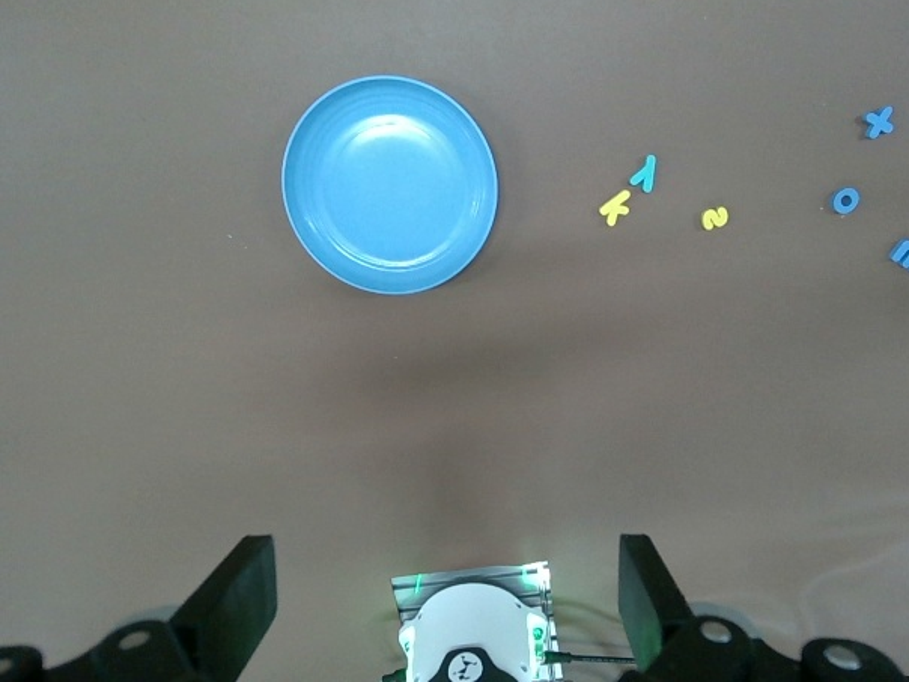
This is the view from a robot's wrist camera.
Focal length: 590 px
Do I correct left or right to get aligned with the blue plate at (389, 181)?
Left.
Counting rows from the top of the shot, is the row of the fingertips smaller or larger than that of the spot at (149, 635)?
Smaller.
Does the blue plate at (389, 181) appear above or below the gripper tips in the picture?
Above.
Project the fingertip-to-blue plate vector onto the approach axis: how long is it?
40.3 cm.
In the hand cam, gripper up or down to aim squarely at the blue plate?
Up.
